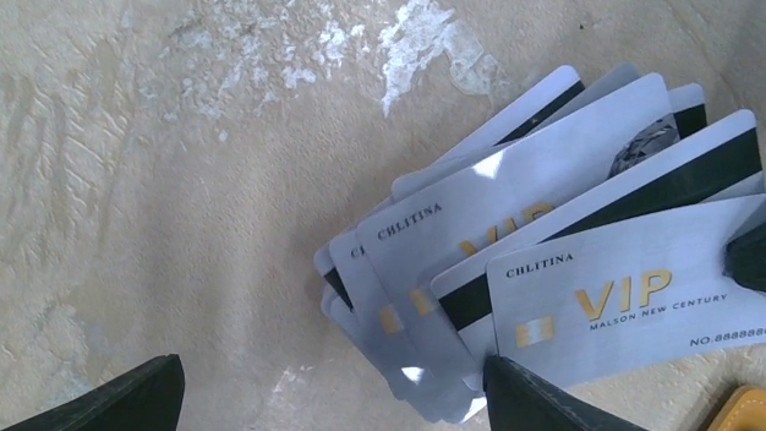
(1) Do I correct left or right to get aligned with the thin silvery-white card near (616, 298)? Tell me briefly.
Solution: From what I can see, right.
